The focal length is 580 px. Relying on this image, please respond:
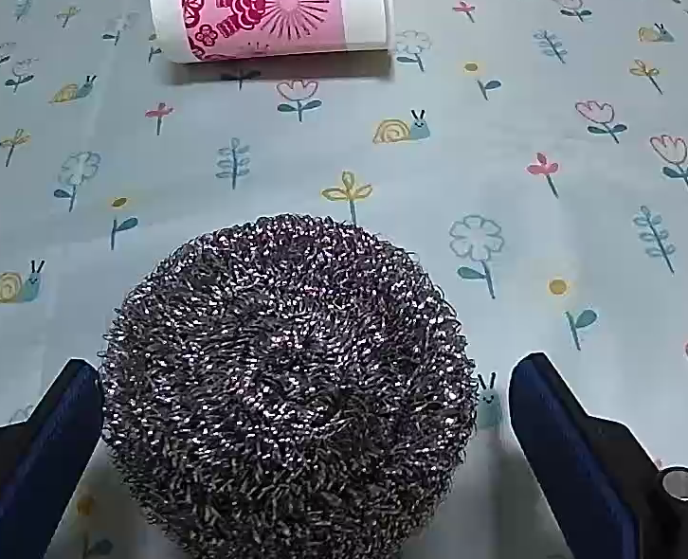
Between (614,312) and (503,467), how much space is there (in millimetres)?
54

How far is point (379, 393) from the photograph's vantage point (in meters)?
0.109

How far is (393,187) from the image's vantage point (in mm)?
177

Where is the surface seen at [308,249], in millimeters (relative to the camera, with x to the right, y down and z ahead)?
(-7, -6, 119)

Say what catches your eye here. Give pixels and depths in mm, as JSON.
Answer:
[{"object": "round steel wool scourer", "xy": [284, 408], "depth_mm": 105}]

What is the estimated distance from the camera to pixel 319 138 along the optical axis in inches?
7.48

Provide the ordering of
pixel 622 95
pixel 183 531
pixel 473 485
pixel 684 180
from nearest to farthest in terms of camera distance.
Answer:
1. pixel 183 531
2. pixel 473 485
3. pixel 684 180
4. pixel 622 95

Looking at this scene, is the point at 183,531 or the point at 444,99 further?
the point at 444,99

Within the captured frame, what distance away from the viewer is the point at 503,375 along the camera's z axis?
143 mm

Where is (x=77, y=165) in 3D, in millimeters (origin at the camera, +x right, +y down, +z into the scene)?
(-95, -39, 192)

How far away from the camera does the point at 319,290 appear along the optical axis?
0.377 feet

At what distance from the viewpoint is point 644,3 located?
0.233 meters

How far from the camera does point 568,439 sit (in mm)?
92

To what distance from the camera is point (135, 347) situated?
106mm

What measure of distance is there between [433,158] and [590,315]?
0.070 meters

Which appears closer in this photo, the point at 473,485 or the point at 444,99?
the point at 473,485

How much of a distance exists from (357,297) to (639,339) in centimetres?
8.4
